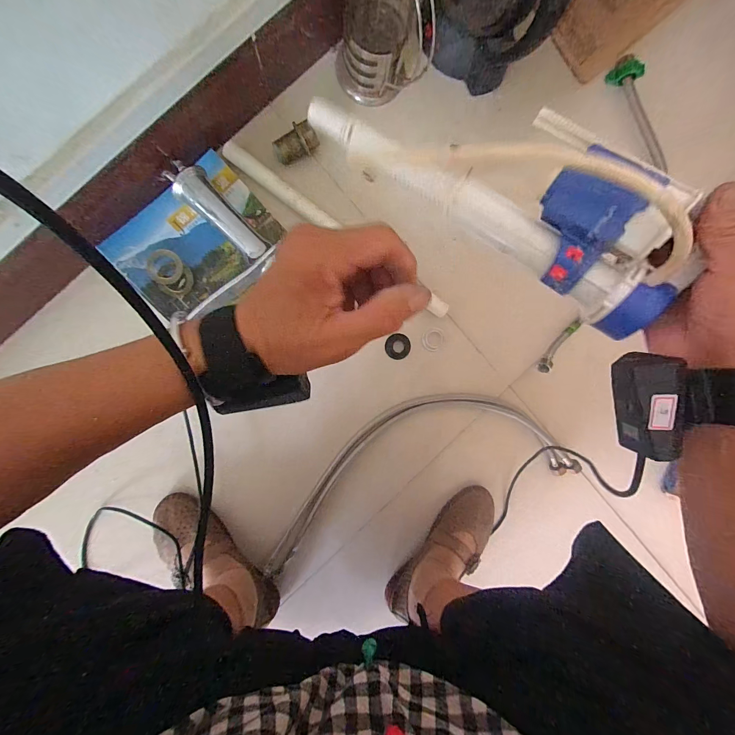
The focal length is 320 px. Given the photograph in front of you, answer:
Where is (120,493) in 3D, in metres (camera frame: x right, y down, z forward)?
(-0.397, 0.201, 0.506)

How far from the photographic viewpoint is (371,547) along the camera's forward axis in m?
0.548

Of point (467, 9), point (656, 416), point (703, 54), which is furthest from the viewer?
point (703, 54)

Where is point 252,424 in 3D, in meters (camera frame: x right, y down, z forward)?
(-0.189, 0.094, 0.519)

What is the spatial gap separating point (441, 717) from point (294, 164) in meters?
0.610

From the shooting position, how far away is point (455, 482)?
0.556 m

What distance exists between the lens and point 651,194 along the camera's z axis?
18.1cm

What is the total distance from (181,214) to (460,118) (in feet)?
1.521

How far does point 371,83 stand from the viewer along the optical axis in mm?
453

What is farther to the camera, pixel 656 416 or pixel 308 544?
pixel 308 544

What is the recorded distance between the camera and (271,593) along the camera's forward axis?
506mm

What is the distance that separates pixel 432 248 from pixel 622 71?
40.9cm

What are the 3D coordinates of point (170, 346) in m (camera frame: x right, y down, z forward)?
(-0.100, -0.011, 0.161)

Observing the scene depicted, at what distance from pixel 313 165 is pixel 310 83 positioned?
128mm

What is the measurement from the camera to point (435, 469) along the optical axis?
55.1 centimetres

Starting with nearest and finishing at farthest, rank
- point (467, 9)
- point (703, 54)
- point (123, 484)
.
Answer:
point (467, 9), point (123, 484), point (703, 54)

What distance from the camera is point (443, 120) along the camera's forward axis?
0.513m

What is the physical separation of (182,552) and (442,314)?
0.527 meters

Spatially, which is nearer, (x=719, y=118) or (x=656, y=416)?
(x=656, y=416)

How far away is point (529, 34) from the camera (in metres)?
0.403

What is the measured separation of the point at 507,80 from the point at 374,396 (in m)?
0.534

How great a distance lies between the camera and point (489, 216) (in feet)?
0.872

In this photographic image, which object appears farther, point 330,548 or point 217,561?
point 330,548
